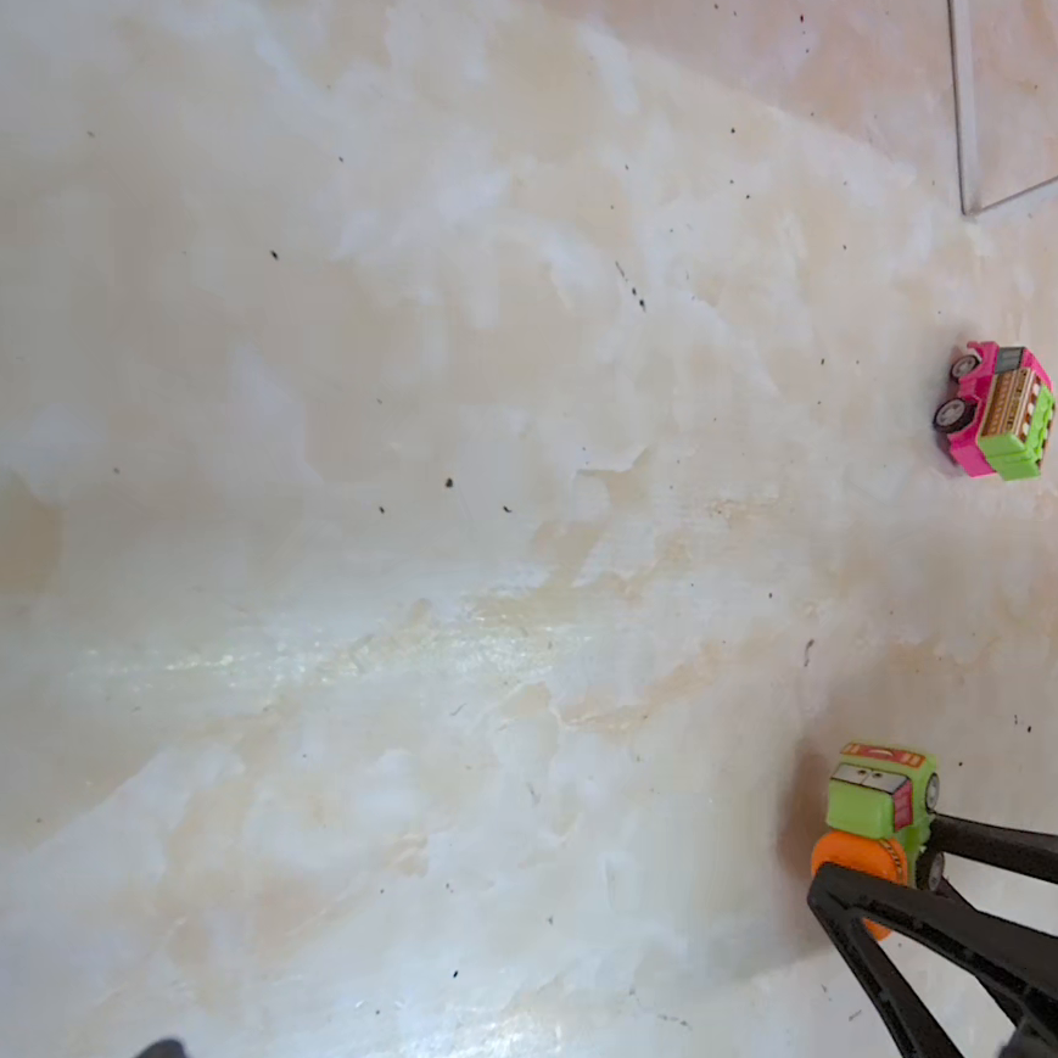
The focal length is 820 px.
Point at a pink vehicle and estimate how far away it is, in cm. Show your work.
Location: (992, 421)
Endpoints: (983, 474), (1004, 347)
Size in the image = sqrt((1004 - 983)**2 + (474 - 347)**2) = 129 px
Real size ~ 4.7 cm
Depth = focal length * real size / size in the image = 820 * 4.7 / 129 = 29.9 cm
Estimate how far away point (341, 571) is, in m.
0.180
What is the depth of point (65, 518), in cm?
15.0
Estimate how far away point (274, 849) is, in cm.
17.0
